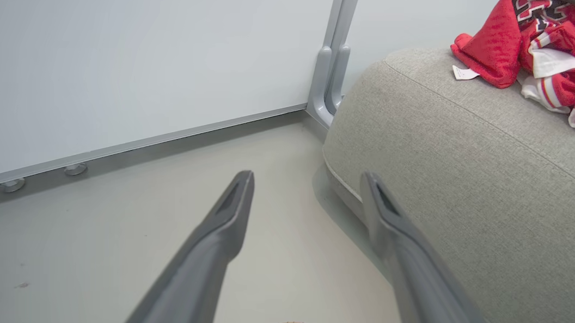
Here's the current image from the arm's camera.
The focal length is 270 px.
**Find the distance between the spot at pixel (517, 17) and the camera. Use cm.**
Approximately 30.9 cm.

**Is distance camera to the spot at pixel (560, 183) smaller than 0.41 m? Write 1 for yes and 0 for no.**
1

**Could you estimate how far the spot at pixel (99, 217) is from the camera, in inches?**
The spot at pixel (99, 217) sits about 19.0 in away.

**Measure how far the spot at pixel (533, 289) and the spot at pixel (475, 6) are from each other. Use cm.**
Approximately 104.7 cm.

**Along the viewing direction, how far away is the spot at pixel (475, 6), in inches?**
The camera is 36.3 in from the spot at pixel (475, 6).

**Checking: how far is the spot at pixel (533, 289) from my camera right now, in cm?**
Close to 27.7 cm.

